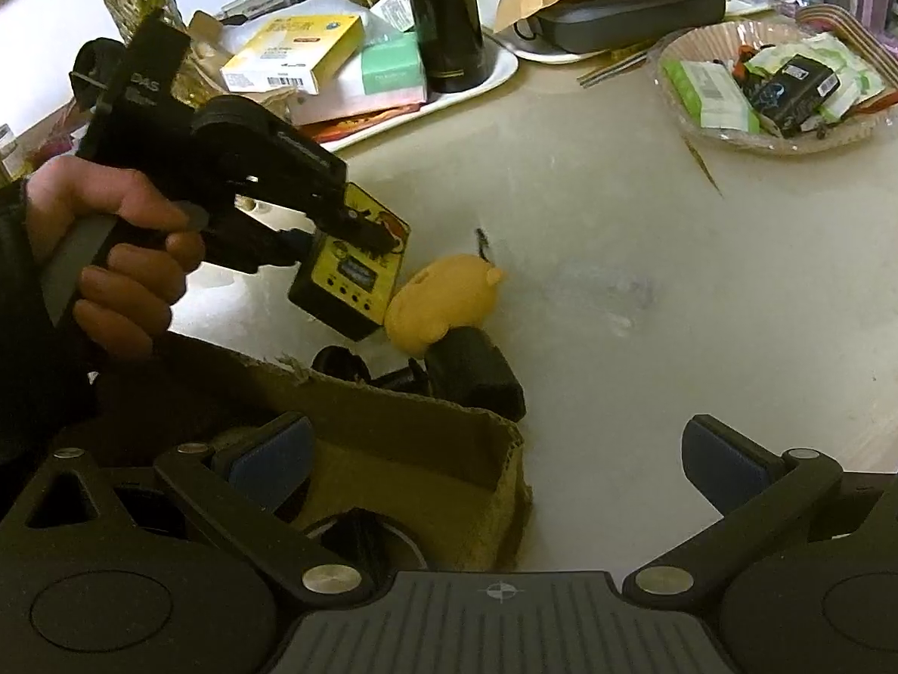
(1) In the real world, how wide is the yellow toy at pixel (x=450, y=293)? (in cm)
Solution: 3.7 cm
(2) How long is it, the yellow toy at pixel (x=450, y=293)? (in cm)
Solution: 7.0 cm
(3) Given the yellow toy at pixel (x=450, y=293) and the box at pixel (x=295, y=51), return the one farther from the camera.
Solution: The box
